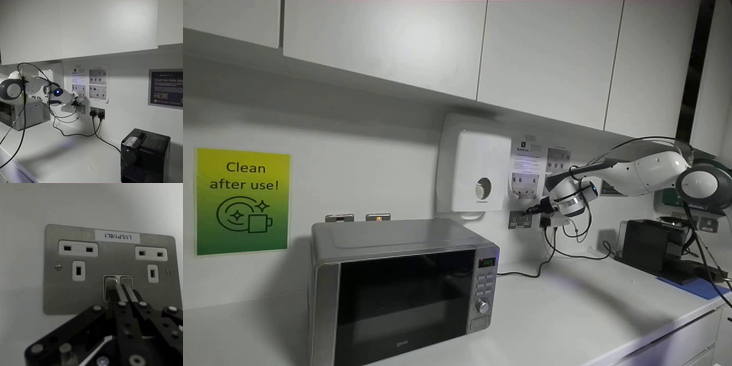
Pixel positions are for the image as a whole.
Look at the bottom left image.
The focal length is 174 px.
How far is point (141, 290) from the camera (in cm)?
17.9
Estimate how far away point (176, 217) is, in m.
0.208
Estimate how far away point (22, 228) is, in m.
0.163
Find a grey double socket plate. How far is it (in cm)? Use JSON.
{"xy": [70, 295], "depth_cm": 16.2}
